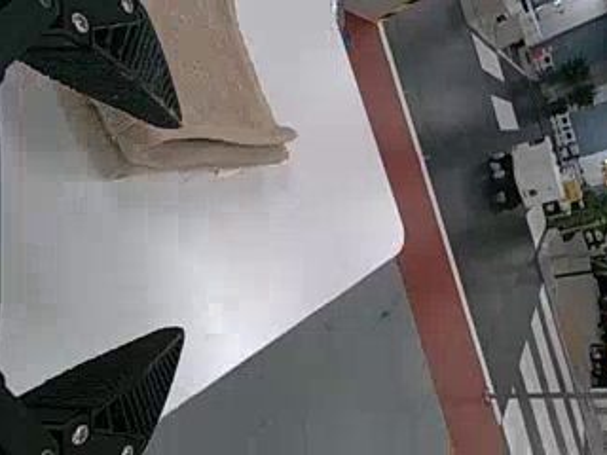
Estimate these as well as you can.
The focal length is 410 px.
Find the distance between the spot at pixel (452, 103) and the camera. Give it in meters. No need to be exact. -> I'd estimate 4.18m.
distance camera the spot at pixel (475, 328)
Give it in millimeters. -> 3109mm from the camera.
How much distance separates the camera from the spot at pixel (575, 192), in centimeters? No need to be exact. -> Roughly 708cm.
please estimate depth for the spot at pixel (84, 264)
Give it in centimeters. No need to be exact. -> Somewhere near 24cm.
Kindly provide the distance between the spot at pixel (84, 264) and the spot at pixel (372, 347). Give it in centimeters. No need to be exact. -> Looks like 186cm.
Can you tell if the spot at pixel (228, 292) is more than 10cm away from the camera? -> Yes.
